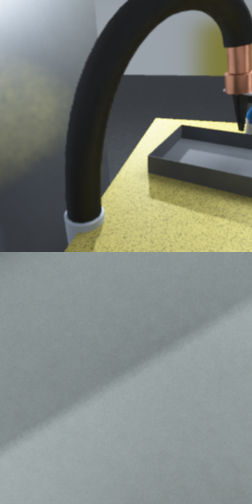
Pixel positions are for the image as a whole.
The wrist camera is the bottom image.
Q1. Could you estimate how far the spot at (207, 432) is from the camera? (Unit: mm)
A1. The camera is 174 mm from the spot at (207, 432).

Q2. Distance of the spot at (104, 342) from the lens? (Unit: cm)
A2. 17 cm from the camera.

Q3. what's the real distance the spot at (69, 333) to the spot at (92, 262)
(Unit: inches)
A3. Roughly 1 in in a straight line.

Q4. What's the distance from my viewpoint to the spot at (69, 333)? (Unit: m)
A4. Roughly 0.17 m from the viewpoint.

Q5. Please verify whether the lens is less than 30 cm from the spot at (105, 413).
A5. Yes.

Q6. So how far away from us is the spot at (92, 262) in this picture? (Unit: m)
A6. Estimated at 0.16 m.

